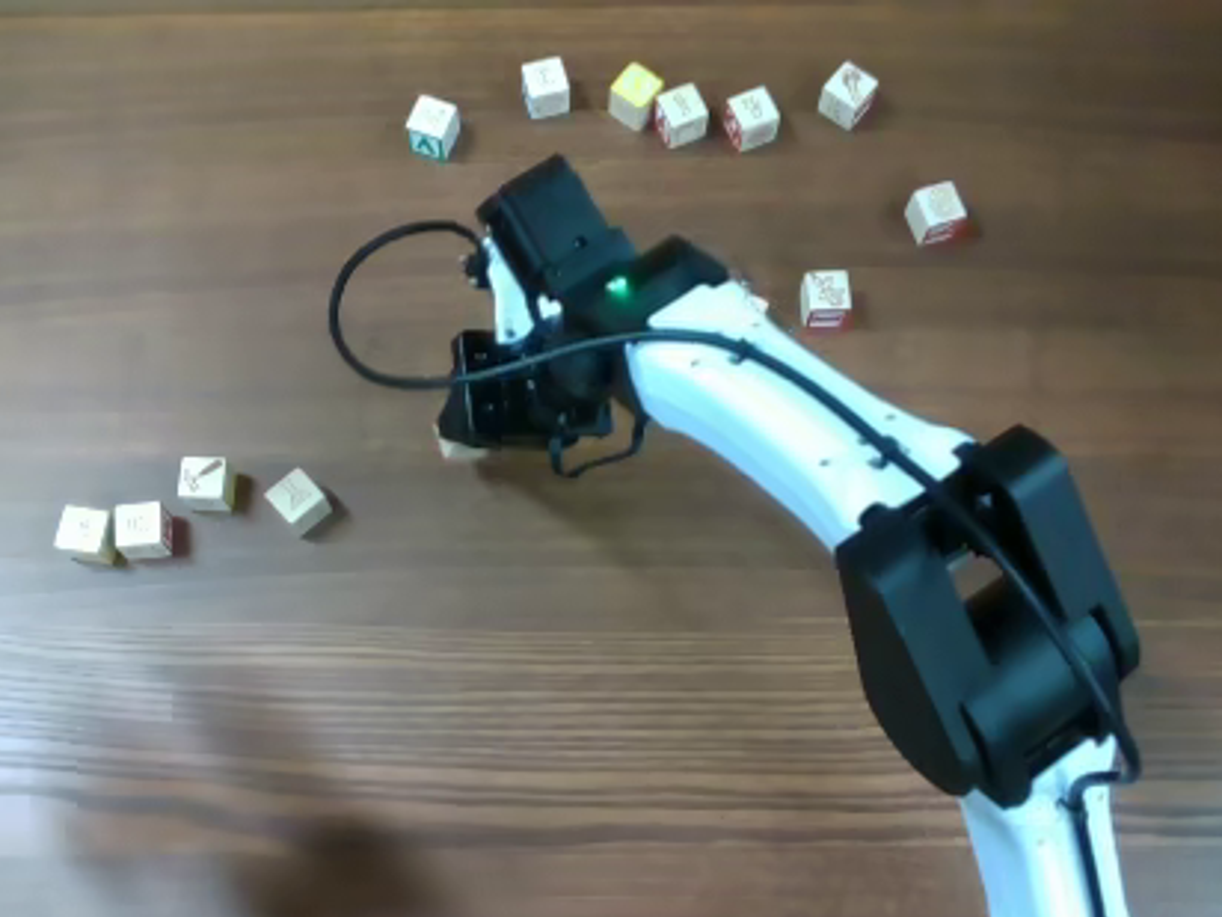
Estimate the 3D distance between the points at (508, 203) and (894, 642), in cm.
33.7
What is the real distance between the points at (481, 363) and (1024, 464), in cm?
37.8
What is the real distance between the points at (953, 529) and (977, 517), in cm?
1.2
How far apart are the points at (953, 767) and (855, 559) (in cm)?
10.0
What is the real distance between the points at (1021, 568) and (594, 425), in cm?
33.6
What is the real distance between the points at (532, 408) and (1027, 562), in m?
0.326
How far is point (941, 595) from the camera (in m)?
0.502
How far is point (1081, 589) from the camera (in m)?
0.522
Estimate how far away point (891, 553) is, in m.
0.499
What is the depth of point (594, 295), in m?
0.661
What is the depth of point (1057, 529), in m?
0.513
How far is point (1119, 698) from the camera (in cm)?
54.7
